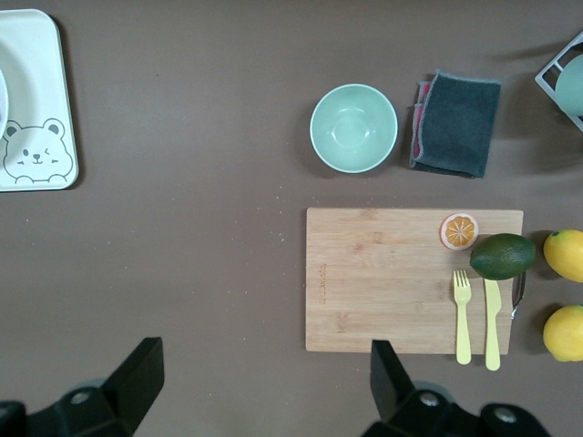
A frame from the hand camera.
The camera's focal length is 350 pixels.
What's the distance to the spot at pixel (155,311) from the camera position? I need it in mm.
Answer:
It's about 600 mm away.
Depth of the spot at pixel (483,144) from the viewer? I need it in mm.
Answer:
It's roughly 516 mm from the lens.
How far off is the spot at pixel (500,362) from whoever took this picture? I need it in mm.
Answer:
Approximately 585 mm.
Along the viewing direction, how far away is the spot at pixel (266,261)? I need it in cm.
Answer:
It's about 58 cm away.
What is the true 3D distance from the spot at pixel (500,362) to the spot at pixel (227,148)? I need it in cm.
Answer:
Around 57 cm.
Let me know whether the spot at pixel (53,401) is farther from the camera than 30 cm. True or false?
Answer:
true
